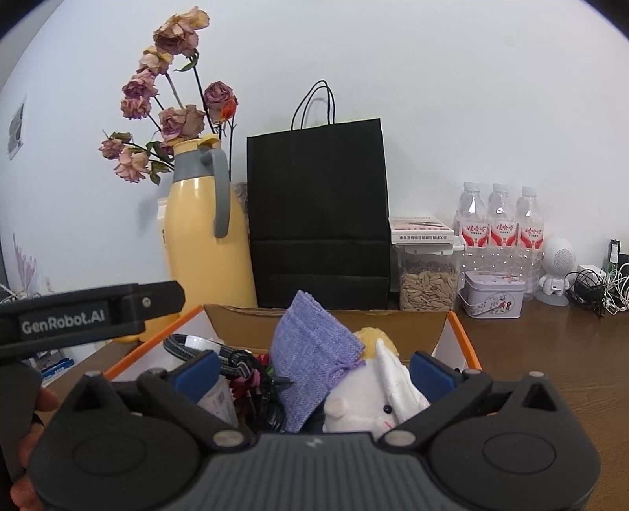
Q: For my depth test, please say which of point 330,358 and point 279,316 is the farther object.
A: Point 279,316
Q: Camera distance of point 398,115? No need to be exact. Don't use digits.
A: Nineteen inches
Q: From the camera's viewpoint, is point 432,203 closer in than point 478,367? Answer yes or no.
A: No
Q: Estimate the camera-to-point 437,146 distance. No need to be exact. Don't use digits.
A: Nineteen inches
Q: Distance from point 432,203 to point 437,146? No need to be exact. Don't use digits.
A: Five inches
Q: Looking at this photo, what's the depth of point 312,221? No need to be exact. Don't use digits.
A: Twenty inches
